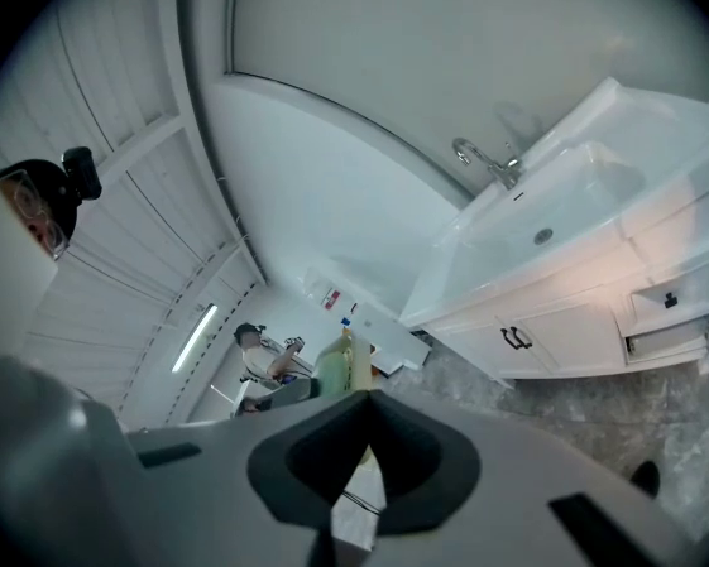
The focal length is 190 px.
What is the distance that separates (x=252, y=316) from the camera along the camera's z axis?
13.238ft

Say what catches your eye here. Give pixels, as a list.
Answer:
- cupboard [564,331]

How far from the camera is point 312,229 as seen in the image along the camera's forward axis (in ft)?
5.246

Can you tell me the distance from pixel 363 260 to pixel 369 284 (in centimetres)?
35.2

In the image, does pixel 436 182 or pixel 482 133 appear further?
pixel 436 182

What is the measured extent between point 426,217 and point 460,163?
0.302 m

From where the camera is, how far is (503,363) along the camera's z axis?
628 millimetres

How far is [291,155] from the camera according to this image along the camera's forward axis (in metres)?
1.032

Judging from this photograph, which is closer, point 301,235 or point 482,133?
point 482,133

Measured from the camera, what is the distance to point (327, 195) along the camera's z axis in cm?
115.8

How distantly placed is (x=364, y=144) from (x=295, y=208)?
89.4cm

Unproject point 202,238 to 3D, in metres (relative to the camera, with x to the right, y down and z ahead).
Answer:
(-1.938, -0.602, 2.093)

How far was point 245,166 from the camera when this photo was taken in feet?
4.373

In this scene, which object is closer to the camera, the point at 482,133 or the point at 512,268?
the point at 512,268

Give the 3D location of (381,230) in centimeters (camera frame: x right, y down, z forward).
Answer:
(16.2, -33.1, 116.2)

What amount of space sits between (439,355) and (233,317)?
4.312 meters

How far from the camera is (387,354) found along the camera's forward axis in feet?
6.423

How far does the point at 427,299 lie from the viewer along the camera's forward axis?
2.239 ft
